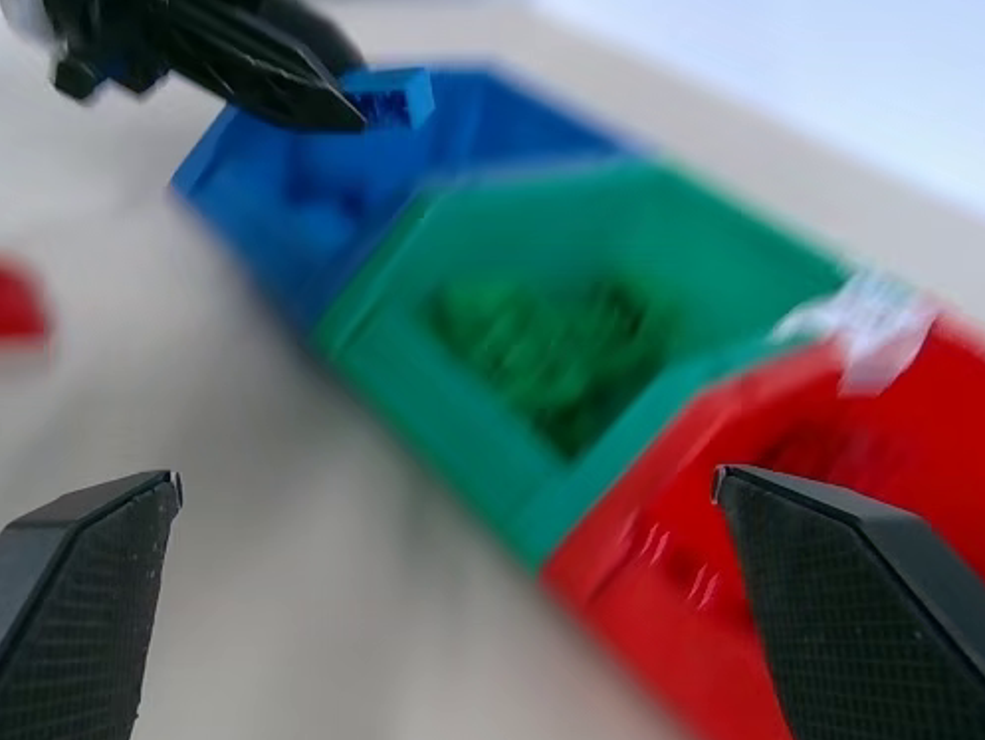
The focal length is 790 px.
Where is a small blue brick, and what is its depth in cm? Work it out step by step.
Location: (395, 98)
Endpoints: (351, 99), (433, 99)
Size in the image = 433 - 351 = 82 px
Actual size ≈ 2.6 cm
Depth = focal length · actual size / size in the image = 790 · 2.6 / 82 = 25.0 cm
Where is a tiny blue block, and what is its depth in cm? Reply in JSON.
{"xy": [294, 227], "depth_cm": 29.7}
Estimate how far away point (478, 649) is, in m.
0.22
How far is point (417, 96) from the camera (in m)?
0.25
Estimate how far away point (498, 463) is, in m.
0.23
